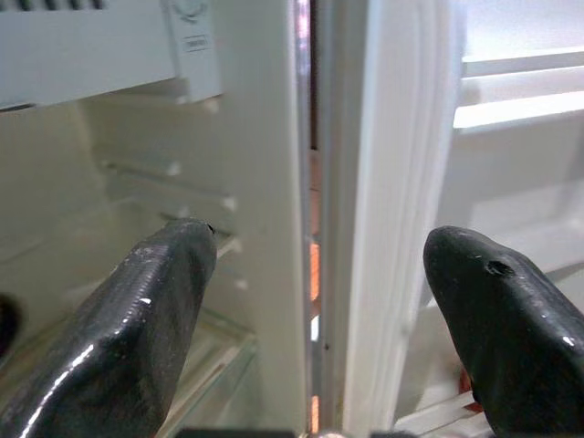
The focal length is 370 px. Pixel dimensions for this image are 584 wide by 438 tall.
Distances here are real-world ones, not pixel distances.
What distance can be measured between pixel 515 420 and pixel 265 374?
0.56 meters

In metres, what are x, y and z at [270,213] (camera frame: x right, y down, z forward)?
(-0.025, -0.008, 0.412)

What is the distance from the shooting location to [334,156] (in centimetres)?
34.8

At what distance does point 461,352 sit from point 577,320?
0.03 metres

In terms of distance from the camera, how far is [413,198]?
305 millimetres

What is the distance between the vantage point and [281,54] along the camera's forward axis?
31.5 cm

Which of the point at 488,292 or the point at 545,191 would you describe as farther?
the point at 545,191

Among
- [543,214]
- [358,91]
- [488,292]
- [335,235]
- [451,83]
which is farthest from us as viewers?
[543,214]

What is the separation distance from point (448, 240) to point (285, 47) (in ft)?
0.89

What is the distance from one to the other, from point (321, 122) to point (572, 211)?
1.285 feet

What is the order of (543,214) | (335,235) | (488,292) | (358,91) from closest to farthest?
(488,292)
(358,91)
(335,235)
(543,214)

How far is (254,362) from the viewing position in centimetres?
56.4

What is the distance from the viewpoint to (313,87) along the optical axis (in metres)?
0.33

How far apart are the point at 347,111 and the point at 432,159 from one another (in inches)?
3.44

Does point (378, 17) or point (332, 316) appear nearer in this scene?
point (378, 17)

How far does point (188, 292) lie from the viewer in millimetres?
83

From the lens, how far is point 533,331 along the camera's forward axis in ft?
0.20

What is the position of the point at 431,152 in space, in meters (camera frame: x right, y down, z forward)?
(0.106, -0.051, 0.278)

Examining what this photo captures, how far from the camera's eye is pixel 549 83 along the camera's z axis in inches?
12.15

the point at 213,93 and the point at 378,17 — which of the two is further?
the point at 213,93

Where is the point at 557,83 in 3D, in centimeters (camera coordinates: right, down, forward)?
(23.0, -11.8, 31.2)

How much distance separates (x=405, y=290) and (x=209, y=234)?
29.3 centimetres

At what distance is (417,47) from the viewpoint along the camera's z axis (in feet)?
0.83
